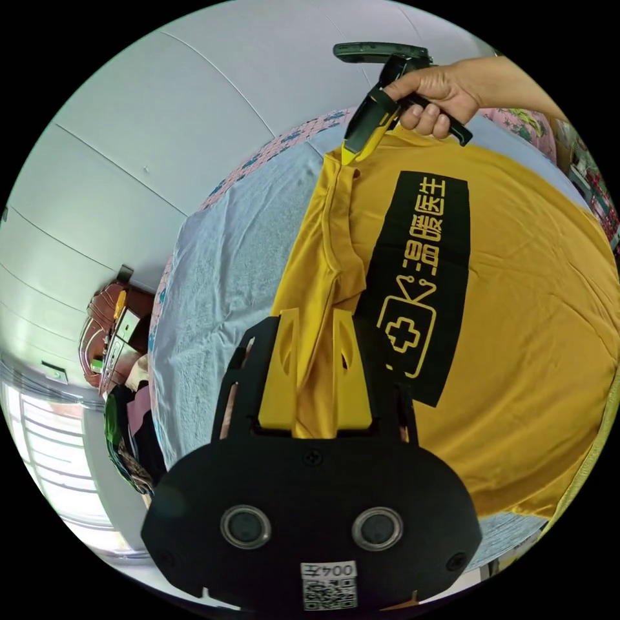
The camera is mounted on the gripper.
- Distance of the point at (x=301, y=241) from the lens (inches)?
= 10.7
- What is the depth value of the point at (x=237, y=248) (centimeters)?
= 39.2
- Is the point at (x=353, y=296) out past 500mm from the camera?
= No.
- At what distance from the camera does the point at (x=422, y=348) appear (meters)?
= 0.178
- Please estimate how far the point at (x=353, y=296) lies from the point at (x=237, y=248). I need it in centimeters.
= 31.1
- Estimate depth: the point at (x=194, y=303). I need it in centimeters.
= 41.3
